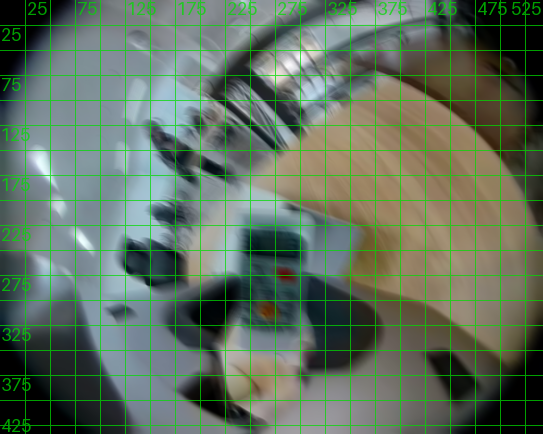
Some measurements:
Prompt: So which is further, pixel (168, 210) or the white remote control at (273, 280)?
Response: Pixel (168, 210) is deeper.

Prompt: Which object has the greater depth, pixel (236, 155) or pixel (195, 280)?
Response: The farther one is pixel (236, 155).

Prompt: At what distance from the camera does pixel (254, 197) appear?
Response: The depth is 24.0 cm.

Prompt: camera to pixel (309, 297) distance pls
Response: It's roughly 7.9 cm from the lens.

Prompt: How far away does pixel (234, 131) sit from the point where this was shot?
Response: I'd estimate 286.9 cm.

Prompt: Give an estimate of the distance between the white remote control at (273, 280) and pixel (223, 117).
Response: I get 157.4 cm.

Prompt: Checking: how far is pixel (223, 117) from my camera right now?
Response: 111.4 cm, roughly.

